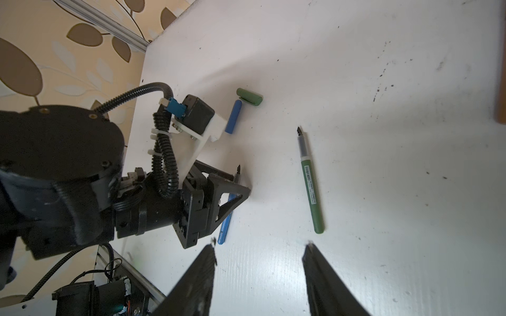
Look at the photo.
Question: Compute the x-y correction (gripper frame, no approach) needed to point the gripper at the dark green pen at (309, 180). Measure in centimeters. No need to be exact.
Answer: The sideways and vertical offset from the gripper's axis to the dark green pen at (309, 180) is 6 centimeters to the right and 3 centimeters down.

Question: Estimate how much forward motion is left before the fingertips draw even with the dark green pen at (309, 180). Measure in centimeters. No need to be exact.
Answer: About 11 centimeters, forward only.

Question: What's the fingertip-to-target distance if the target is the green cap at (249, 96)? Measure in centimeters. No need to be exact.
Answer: My estimate: 25 centimeters.

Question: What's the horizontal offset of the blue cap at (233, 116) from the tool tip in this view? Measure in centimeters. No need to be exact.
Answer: 4 centimeters to the left to line up with the blue cap at (233, 116).

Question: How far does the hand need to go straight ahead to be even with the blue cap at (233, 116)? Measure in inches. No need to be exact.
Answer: Around 10 inches forward.

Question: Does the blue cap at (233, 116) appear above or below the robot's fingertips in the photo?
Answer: In the photo, the blue cap at (233, 116) is above the robot's fingertips.

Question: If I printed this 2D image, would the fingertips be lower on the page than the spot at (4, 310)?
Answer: No.

